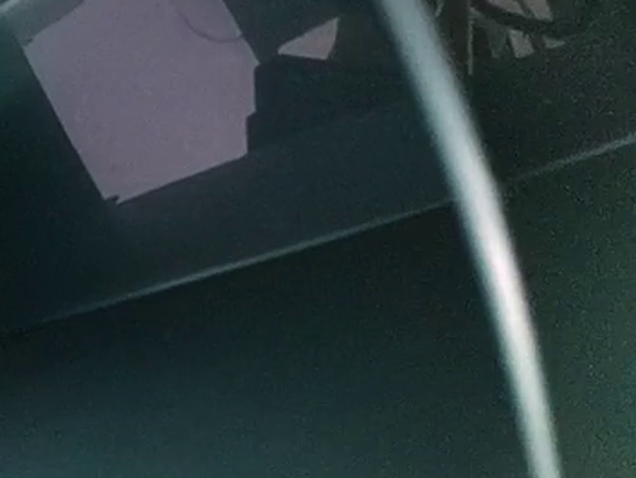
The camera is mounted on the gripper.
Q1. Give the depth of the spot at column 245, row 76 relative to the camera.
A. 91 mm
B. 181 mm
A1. A

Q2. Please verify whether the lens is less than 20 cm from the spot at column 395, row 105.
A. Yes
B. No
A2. A

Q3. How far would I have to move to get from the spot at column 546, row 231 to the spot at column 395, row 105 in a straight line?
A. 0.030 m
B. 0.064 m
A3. A

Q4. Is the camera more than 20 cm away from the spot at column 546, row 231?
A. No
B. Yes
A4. A

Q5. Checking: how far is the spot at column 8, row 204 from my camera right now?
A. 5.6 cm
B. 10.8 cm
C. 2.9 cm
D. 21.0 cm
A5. B

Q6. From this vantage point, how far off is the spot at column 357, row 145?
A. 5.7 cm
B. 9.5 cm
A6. B

